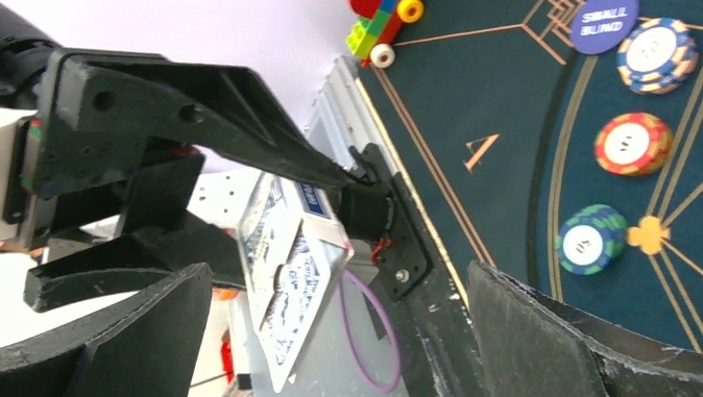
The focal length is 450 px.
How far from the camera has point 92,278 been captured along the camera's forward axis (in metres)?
0.199

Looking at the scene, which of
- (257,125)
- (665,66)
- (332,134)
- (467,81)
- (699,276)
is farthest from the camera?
(332,134)

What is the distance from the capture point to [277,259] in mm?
203

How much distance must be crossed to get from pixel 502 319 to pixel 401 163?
421 millimetres

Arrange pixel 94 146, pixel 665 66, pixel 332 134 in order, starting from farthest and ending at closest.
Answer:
pixel 332 134 → pixel 665 66 → pixel 94 146

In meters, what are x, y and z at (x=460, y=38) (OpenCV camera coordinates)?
(0.112, -0.166, 0.477)

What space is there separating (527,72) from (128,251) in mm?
342

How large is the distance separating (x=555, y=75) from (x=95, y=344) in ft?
1.243

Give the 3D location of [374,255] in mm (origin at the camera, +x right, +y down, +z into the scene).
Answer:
(27, 67, 530)

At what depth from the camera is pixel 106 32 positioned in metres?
0.592

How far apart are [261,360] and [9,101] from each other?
2.189 feet

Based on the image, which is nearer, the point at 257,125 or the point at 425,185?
the point at 257,125

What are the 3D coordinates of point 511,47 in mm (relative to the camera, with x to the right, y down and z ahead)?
(143, -136, 414)

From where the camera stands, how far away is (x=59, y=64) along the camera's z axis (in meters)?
0.149

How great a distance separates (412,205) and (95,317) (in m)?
0.426

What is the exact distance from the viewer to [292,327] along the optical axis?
0.180 m

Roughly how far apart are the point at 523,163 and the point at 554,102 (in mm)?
53

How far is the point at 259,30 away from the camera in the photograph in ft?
2.116

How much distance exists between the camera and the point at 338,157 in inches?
25.72

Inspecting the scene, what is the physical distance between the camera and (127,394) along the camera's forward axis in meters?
0.088

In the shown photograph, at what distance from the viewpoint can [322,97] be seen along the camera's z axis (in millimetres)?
731

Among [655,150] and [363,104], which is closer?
[655,150]

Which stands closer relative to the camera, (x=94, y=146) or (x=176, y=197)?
(x=94, y=146)
